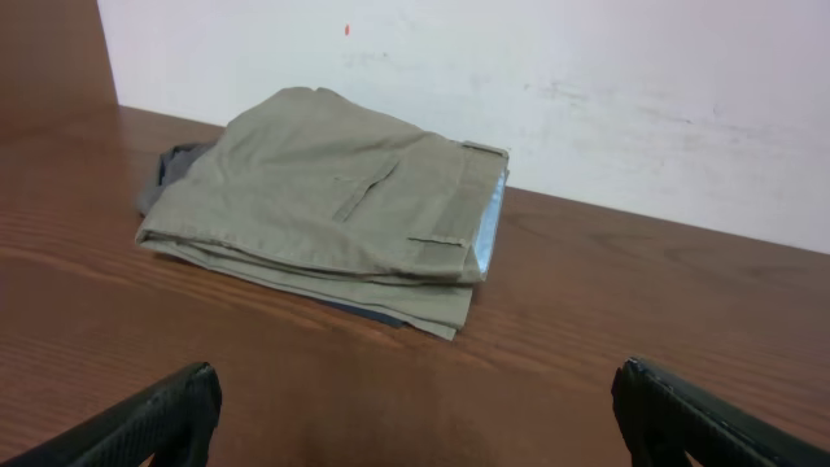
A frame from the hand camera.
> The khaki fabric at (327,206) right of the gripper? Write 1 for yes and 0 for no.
0
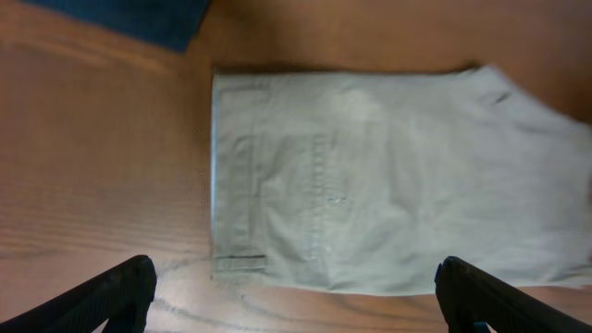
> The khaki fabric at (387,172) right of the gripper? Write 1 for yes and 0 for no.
1
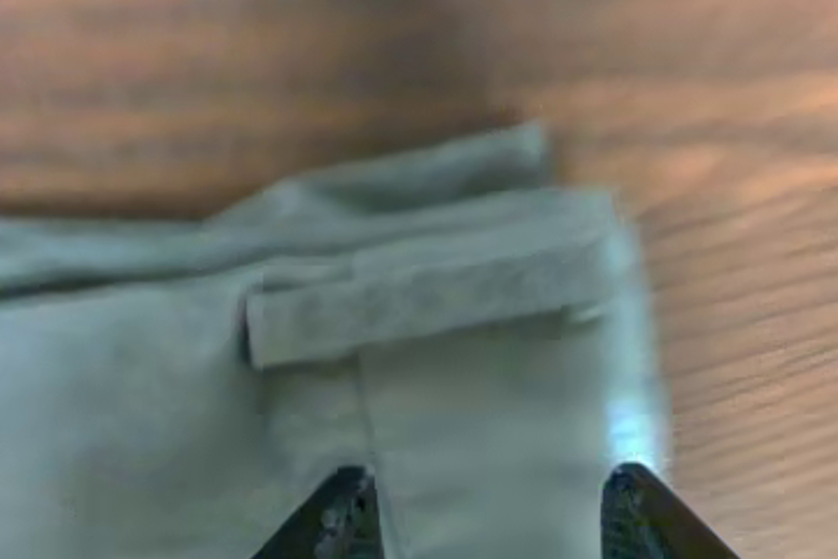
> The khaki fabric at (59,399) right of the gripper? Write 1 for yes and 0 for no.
0
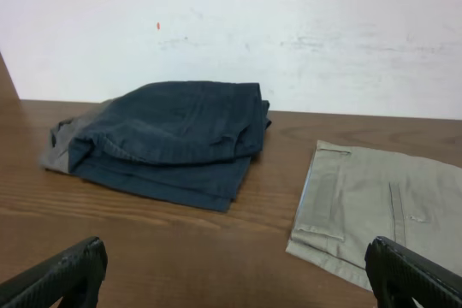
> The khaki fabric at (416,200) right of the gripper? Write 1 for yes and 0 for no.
1
